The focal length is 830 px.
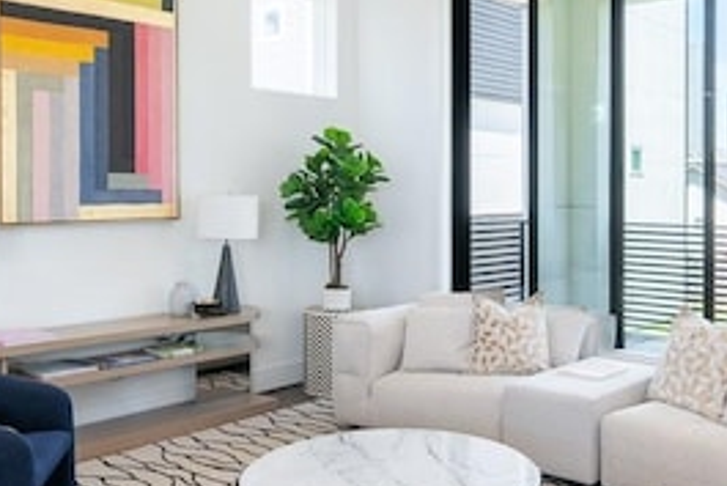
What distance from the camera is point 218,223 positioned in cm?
509

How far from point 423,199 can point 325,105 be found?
1.01 meters

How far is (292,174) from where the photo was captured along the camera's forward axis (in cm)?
581

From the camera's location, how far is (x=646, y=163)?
490 cm

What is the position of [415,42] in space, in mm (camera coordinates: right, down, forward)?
(394, -1439, 5941)

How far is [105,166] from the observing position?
4909 mm

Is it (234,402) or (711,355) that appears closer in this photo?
(711,355)

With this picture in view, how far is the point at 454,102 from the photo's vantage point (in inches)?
230

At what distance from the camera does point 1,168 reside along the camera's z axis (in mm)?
4524

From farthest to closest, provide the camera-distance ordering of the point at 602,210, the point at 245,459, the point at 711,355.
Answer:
the point at 602,210
the point at 245,459
the point at 711,355

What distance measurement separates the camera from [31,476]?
295 cm

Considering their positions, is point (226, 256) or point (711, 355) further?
point (226, 256)

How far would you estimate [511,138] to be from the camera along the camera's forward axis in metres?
5.67

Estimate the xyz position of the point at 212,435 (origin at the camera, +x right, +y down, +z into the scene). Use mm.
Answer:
(-824, 1076, 4806)

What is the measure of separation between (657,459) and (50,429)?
2.48 m

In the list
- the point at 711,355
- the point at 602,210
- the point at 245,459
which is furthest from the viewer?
the point at 602,210

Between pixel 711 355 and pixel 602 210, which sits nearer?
pixel 711 355

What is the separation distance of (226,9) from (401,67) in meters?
1.30

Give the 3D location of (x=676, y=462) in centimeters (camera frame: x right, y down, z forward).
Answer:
(129, 90, 332)

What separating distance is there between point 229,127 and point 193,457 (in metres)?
2.16

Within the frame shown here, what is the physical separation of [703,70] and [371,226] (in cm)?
233

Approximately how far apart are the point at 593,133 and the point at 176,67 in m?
2.63

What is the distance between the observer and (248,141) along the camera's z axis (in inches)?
222
